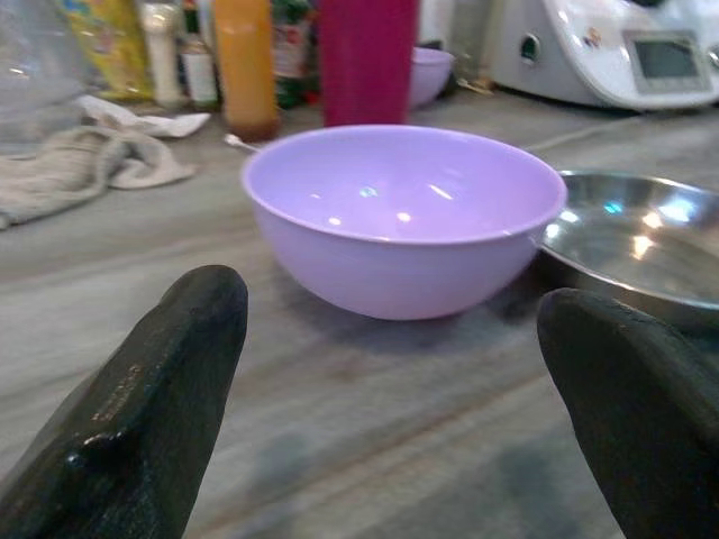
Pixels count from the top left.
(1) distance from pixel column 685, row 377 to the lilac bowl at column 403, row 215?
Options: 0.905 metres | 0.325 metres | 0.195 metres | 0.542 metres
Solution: 0.195 metres
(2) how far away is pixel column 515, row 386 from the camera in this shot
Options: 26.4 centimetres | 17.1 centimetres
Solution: 17.1 centimetres
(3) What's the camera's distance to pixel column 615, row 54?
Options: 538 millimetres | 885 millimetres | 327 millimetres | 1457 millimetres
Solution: 538 millimetres
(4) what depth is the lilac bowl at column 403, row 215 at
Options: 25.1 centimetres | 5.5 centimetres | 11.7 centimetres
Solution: 25.1 centimetres
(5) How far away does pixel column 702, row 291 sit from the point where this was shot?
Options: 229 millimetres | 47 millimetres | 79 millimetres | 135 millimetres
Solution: 229 millimetres
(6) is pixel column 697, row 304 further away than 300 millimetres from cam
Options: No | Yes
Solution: No
